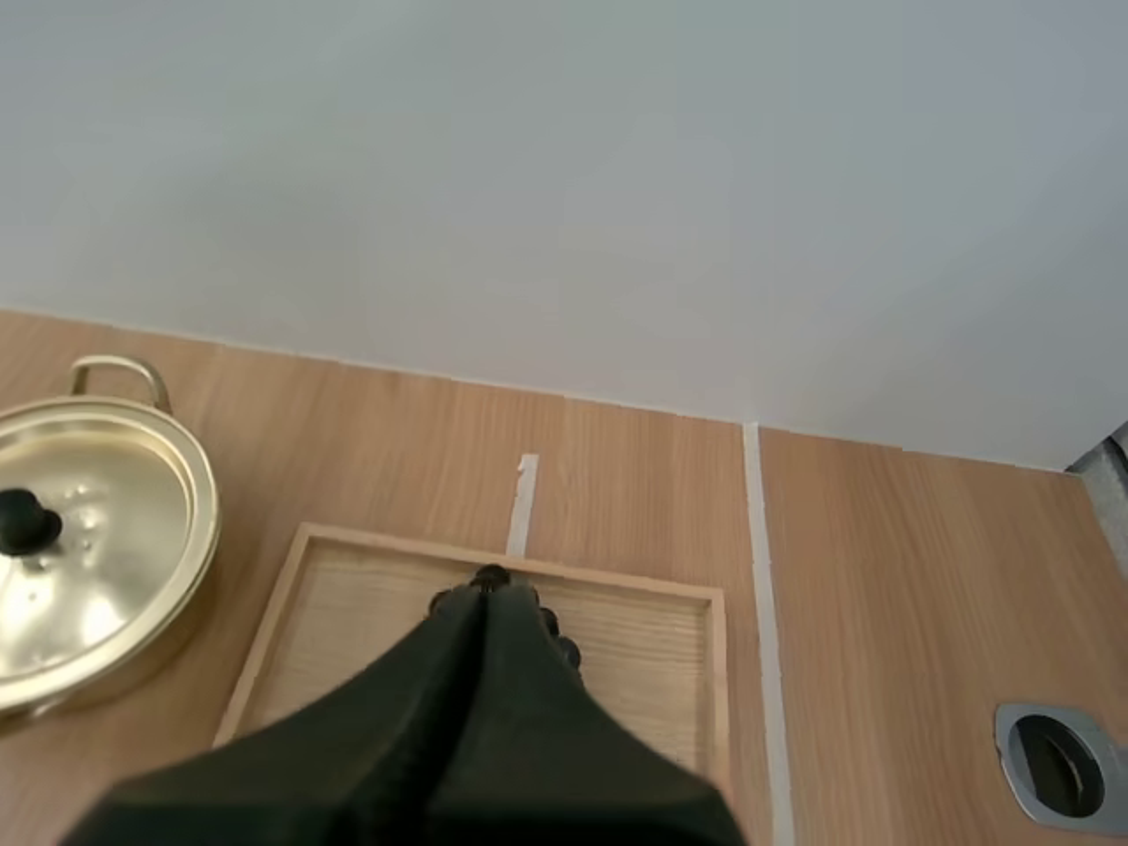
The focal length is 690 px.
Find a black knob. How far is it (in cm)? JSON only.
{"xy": [29, 527], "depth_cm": 31.7}
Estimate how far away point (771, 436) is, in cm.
52.3
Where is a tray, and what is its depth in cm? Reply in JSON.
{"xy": [355, 591], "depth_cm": 40.4}
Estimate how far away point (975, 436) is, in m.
0.51
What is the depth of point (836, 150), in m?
0.35
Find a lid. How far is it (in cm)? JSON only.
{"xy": [108, 483], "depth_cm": 35.3}
